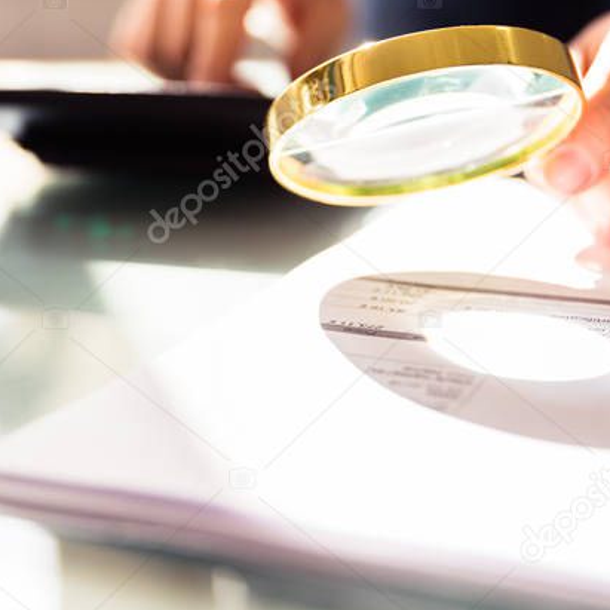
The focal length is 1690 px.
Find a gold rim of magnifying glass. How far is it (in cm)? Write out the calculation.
Position in the image: (404, 66)
Edges: (267, 141), (572, 57)
Size in pixels = sqrt((572 - 267)^2 + (141 - 57)^2) = 316 px
Actual size ≈ 8.7 cm
Distance from the camera = focal length * actual size / size in pixels = 1690 * 8.7 / 316 = 46.5 cm
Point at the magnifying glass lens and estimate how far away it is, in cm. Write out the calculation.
Position in the image: (425, 129)
Edges: (270, 162), (581, 92)
Size in pixels = sqrt((581 - 270)^2 + (162 - 92)^2) = 319 px
Actual size ≈ 9.4 cm
Distance from the camera = focal length * actual size / size in pixels = 1690 * 9.4 / 319 = 49.8 cm
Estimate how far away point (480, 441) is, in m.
0.393
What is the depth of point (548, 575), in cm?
35.2
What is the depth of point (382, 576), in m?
0.361
